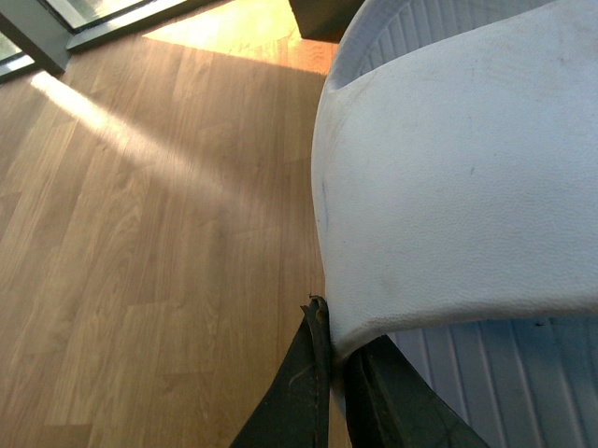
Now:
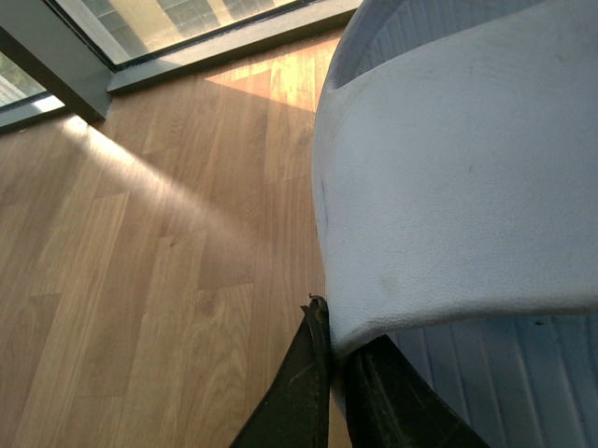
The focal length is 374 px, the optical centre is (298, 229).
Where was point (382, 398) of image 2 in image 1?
on the gripper
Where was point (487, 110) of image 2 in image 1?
moved
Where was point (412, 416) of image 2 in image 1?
on the gripper
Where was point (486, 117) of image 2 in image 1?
moved
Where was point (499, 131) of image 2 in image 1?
moved
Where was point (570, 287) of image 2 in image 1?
on the gripper
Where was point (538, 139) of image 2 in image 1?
moved
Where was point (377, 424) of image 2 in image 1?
on the gripper
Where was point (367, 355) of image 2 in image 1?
on the gripper
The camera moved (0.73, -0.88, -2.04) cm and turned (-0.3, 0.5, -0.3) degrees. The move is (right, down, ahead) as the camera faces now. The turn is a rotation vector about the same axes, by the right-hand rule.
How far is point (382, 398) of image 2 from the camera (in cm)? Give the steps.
Same point in image 1: it moves with the camera, so can't triangulate
Depth by eye: about 6.6 cm
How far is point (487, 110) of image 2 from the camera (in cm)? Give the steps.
Same point in image 1: it moved, so can't triangulate
Depth by eye: about 7.4 cm
